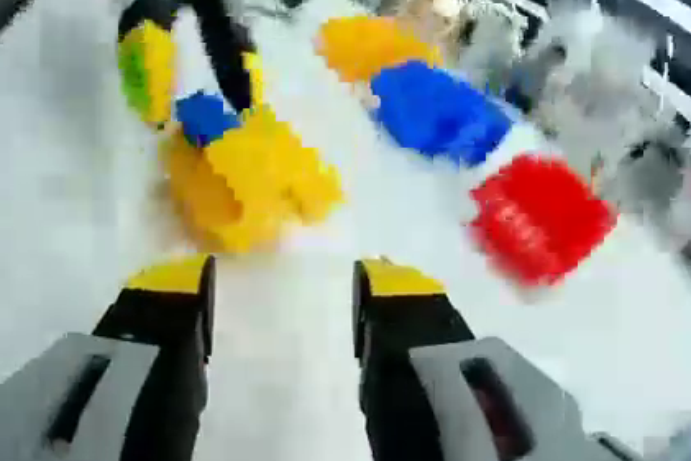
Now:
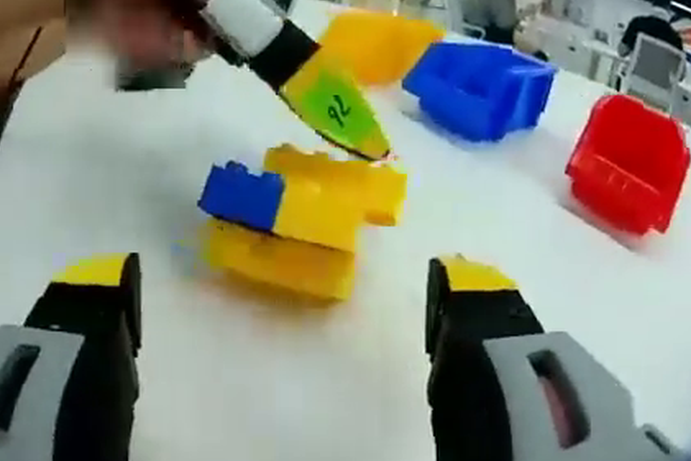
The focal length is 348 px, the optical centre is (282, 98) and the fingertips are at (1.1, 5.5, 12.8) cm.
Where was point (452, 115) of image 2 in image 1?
[401, 124]
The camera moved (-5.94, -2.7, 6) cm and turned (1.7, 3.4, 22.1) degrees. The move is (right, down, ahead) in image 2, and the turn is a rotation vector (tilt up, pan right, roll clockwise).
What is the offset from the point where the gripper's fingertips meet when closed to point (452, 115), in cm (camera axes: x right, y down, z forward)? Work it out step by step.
Match in image 1: (401, 124)
Lens distortion: too large to triangulate
Estimated depth ≈ 31.4 cm
Right of the camera ≈ 16.7 cm
Down from the camera ≈ 1.7 cm
Offset = (right, down, depth) - fingertips = (16.7, 1.7, 31.4) - (1.1, 5.5, 12.8) = (15.6, -3.8, 18.6) cm
Is that point where the fingertips would close? no
